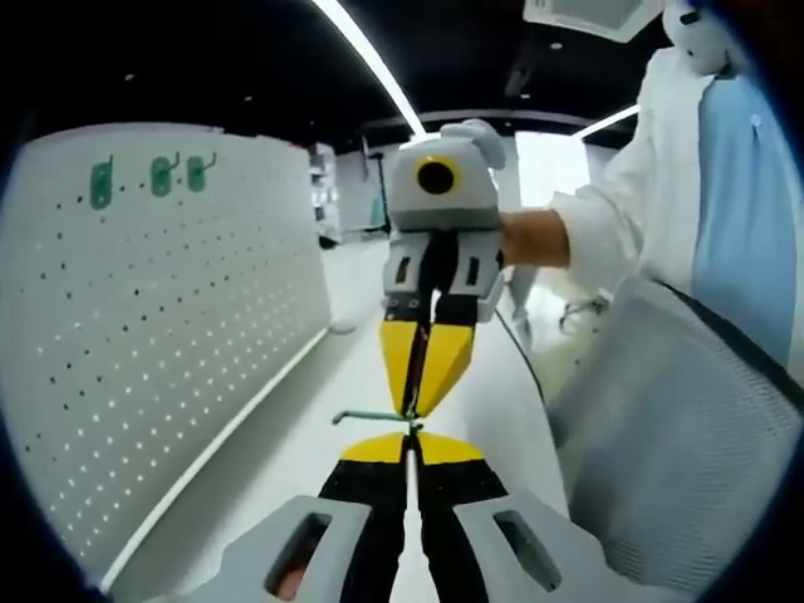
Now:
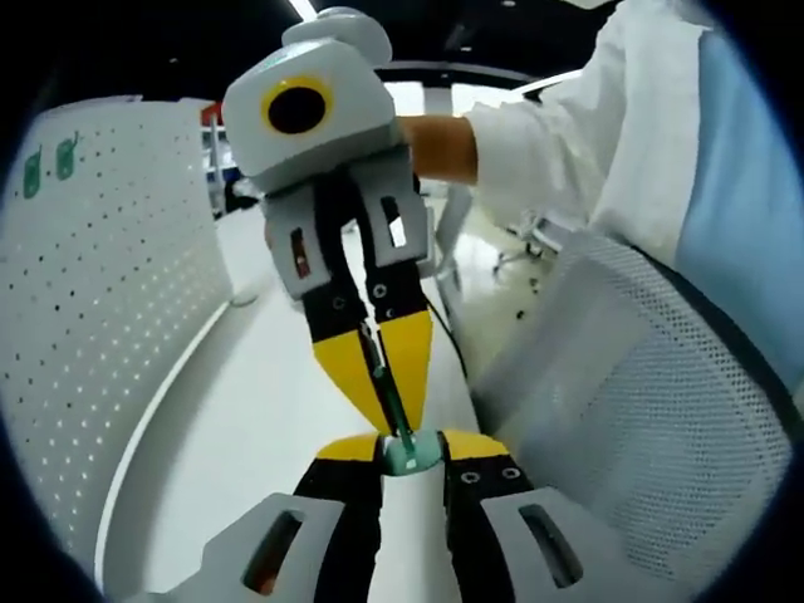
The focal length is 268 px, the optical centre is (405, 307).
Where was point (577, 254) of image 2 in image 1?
[627, 294]
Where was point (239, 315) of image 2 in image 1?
[337, 342]
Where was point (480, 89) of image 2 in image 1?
[542, 136]
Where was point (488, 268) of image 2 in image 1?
[554, 319]
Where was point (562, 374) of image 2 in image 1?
[616, 387]
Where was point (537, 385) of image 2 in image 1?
[597, 398]
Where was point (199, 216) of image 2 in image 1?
[306, 243]
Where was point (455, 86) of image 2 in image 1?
[518, 134]
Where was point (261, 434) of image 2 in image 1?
[367, 432]
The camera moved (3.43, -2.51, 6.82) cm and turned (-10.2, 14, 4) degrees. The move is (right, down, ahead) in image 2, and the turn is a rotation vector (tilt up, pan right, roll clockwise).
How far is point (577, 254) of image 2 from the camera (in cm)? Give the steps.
Same point in image 1: (627, 294)
Lens distortion: too large to triangulate
Depth by eye ≈ 16.2 cm
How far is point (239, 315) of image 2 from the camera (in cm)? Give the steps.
Same point in image 1: (337, 342)
Lens distortion: too large to triangulate
Depth by eye ≈ 38.0 cm
